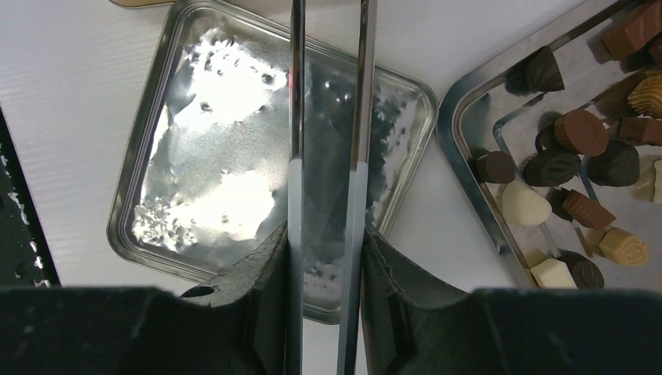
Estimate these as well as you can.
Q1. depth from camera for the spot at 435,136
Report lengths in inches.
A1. 9.4 in

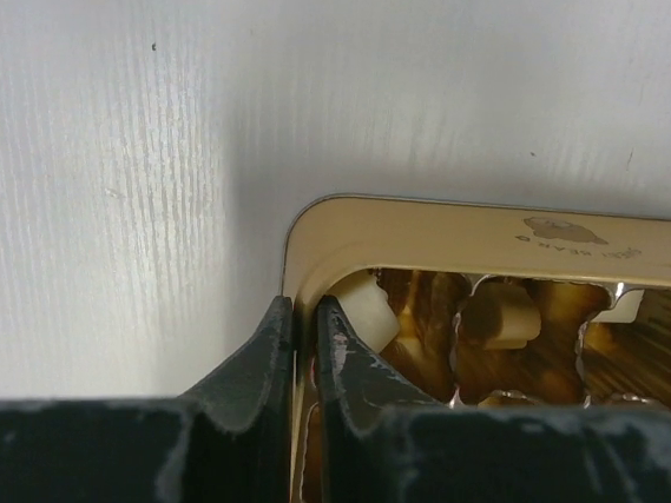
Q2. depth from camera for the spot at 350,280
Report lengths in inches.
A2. 6.0 in

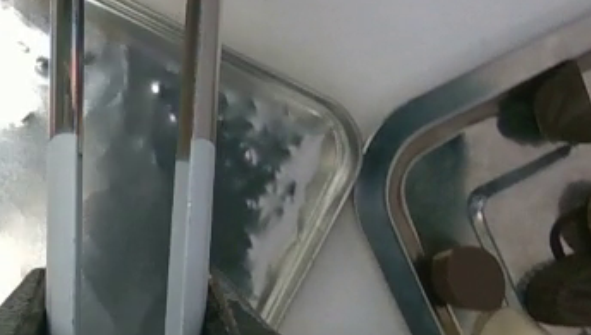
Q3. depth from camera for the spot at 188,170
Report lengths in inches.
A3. 4.5 in

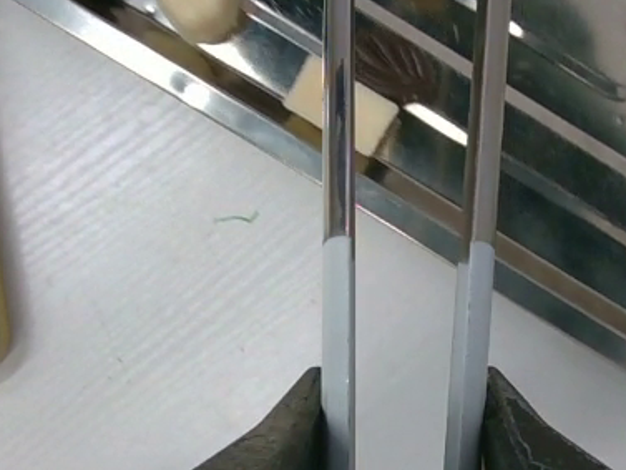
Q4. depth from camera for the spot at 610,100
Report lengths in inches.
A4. 10.3 in

